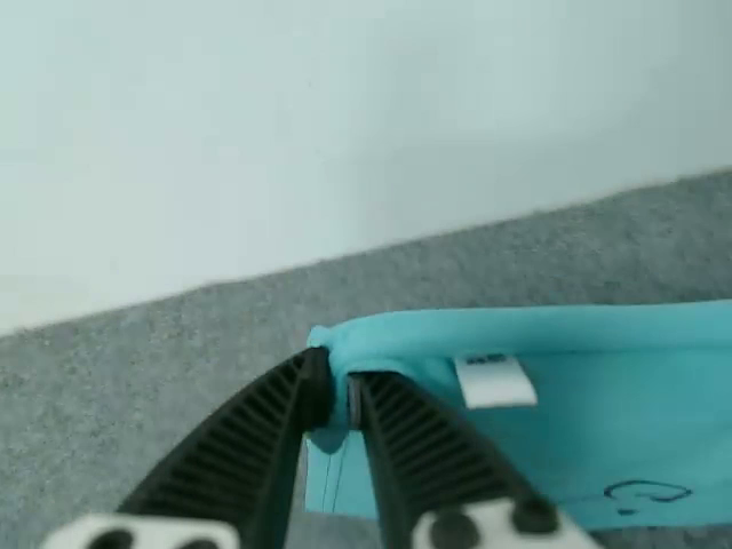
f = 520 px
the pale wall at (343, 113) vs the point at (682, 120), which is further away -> point at (682, 120)
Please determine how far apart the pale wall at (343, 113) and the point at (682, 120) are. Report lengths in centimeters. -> 30.0
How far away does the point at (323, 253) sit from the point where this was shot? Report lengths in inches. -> 19.4
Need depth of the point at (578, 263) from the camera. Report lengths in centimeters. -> 45.6
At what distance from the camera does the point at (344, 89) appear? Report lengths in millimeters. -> 377
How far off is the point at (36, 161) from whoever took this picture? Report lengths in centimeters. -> 36.4
